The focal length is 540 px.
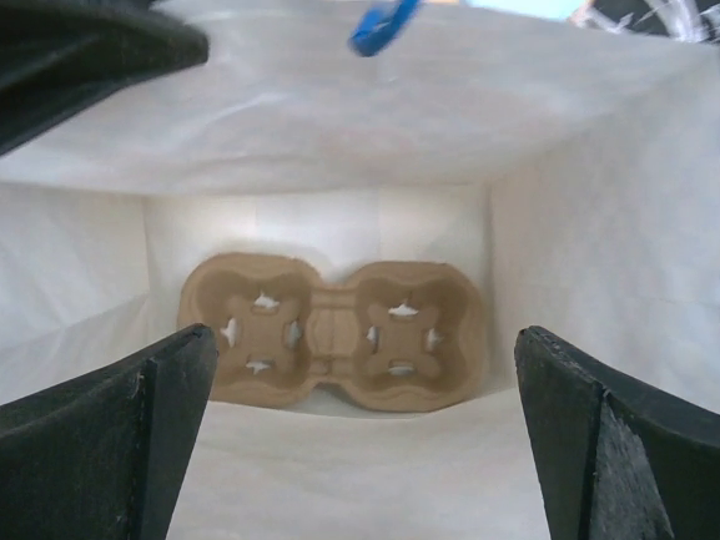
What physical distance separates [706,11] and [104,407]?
531 mm

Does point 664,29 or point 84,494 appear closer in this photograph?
point 84,494

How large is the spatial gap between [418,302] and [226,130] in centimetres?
22.8

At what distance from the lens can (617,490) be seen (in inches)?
3.26

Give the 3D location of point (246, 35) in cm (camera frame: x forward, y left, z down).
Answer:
(17.5, 3.6, -7.5)

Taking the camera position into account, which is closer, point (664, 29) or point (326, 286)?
point (326, 286)

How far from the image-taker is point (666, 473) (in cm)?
6.8

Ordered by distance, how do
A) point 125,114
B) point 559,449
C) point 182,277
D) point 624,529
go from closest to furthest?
point 624,529
point 559,449
point 125,114
point 182,277

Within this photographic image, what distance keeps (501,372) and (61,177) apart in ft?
1.015

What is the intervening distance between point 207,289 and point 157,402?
285 mm

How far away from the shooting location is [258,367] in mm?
398

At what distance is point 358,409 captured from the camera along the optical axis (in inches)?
16.25

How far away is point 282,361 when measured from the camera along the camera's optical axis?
39.7 centimetres

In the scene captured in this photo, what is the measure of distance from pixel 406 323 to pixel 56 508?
349mm

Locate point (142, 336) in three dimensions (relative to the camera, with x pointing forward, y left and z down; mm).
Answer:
(427, 167, 51)

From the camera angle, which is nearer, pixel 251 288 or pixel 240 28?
pixel 240 28

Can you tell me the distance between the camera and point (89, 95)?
0.162 meters

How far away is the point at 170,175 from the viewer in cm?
26.3

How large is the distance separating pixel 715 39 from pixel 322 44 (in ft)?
1.362

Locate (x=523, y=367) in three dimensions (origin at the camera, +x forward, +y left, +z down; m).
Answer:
(0.138, -0.043, 0.025)

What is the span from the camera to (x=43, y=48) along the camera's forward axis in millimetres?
140

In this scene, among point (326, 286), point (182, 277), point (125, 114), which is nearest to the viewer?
point (125, 114)

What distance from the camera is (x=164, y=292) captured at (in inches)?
16.83
